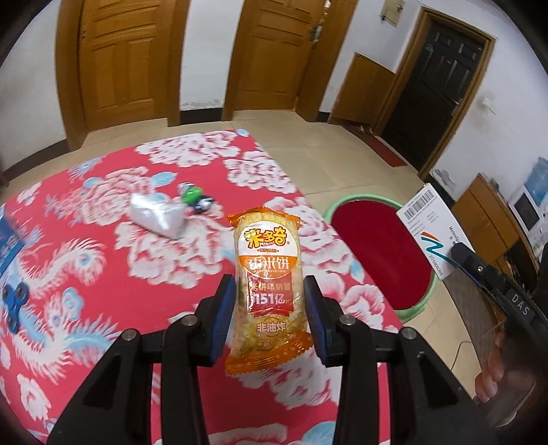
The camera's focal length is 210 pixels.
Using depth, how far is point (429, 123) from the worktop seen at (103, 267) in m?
2.720
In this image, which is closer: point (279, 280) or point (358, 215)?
point (279, 280)
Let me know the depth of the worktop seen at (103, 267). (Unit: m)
0.168
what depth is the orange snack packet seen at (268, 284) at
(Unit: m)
0.110
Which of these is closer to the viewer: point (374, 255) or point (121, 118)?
point (374, 255)
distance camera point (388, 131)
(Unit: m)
2.217
